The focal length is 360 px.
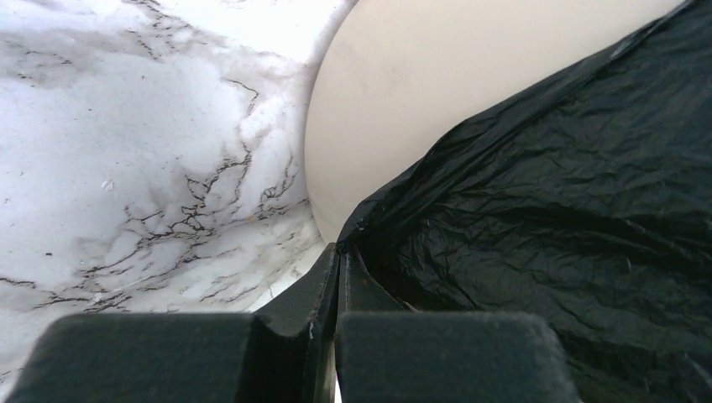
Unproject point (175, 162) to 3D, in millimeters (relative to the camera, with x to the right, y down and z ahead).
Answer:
(-73, -17, 143)

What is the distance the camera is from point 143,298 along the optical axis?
0.148 meters

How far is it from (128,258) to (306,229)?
87 mm

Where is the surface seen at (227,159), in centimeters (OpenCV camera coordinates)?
(-5.8, -2.0, 15.9)

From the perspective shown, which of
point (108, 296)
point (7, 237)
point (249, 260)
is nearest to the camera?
point (7, 237)

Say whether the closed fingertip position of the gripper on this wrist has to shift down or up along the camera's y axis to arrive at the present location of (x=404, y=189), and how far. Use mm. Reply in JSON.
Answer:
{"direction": "up", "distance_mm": 26}

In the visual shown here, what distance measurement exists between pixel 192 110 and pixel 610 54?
0.506 ft

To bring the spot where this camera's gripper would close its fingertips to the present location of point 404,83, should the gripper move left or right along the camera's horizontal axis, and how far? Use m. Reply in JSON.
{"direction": "right", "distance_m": 0.025}

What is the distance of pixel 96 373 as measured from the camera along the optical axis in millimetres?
30

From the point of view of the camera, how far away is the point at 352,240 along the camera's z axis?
0.476 ft

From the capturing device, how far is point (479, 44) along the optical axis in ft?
0.437

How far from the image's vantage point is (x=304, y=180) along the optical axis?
0.192m

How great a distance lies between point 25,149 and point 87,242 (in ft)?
0.117

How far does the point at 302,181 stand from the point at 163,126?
0.239 ft

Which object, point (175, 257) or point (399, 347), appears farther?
point (175, 257)

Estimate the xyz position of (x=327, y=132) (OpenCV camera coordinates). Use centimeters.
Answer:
(-1.5, -3.5, 17.3)

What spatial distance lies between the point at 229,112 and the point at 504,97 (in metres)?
0.111

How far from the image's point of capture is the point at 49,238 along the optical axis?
0.121 m

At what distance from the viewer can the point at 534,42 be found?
0.417 ft

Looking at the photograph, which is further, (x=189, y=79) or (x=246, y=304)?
(x=246, y=304)

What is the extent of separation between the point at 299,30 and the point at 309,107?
35mm

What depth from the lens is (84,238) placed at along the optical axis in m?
0.128

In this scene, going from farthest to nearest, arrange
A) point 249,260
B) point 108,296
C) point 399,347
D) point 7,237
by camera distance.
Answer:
point 249,260 → point 108,296 → point 7,237 → point 399,347

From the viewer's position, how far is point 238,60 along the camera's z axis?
15.1 centimetres

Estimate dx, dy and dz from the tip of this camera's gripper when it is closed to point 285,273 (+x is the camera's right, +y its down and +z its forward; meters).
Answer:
(-0.034, 0.018, 0.050)

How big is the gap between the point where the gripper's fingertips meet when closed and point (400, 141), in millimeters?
52

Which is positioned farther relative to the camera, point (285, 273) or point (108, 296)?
point (285, 273)
